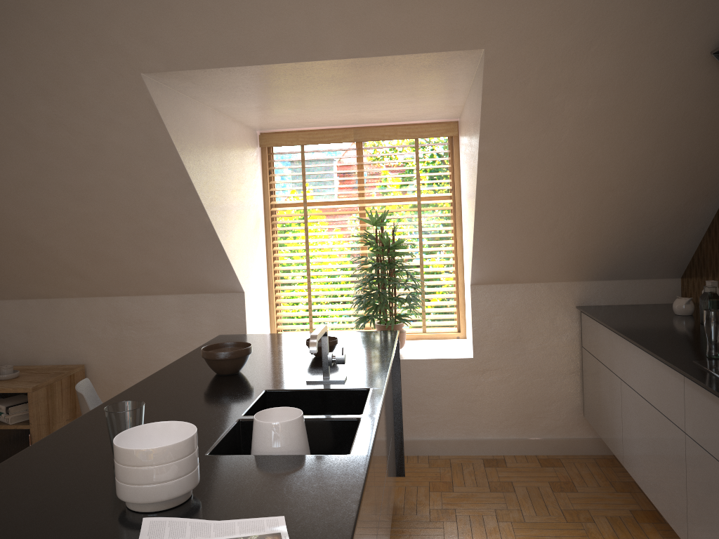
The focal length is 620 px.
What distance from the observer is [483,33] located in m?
2.46

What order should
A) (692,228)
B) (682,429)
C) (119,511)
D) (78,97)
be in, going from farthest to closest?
(692,228) > (78,97) > (682,429) > (119,511)

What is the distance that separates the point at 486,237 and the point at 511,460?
1.42 meters

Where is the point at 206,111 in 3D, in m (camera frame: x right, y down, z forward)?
(-0.85, -0.73, 3.47)

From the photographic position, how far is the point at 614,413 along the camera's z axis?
3174 mm

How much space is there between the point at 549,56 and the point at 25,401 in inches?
137

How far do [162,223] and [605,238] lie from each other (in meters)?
2.49

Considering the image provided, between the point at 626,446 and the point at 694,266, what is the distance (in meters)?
1.20

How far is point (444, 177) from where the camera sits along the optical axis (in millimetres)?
4550

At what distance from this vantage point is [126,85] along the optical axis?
272 cm

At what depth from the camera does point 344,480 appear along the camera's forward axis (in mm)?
1465

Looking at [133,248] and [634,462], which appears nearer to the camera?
[634,462]

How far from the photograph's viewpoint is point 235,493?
1.42 metres

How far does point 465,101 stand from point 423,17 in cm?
133

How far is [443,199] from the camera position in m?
4.55

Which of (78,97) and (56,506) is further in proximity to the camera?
(78,97)

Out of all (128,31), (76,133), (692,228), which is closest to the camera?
(128,31)

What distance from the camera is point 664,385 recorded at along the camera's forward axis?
2480mm

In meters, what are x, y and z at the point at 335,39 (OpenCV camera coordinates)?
(-0.09, -0.82, 2.50)

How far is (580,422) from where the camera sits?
12.7 feet

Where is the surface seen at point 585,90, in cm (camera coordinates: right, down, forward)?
(97, -65, 266)

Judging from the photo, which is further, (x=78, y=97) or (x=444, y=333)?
(x=444, y=333)

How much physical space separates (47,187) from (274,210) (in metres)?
1.63
